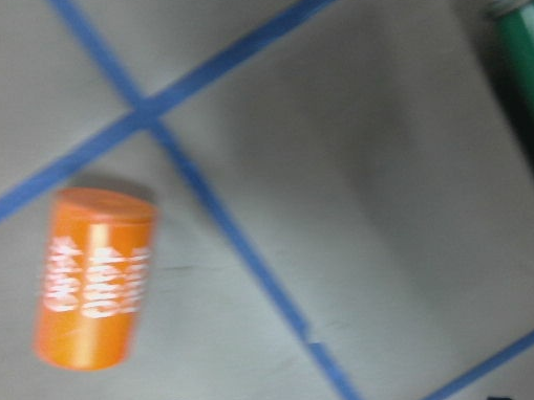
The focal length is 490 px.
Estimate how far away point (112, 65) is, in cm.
23.9
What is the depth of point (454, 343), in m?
0.307
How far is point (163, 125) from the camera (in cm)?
25.0
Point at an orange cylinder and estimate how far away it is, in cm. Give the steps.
Pixel: (99, 250)
Opposite edges: (81, 370), (107, 191)
Size in pixels = √((107 - 81)² + (370 - 191)²) = 181 px
Actual size ≈ 9.0 cm
Distance from the camera = focal length × actual size / size in pixels = 490 × 9.0 / 181 = 24.4 cm
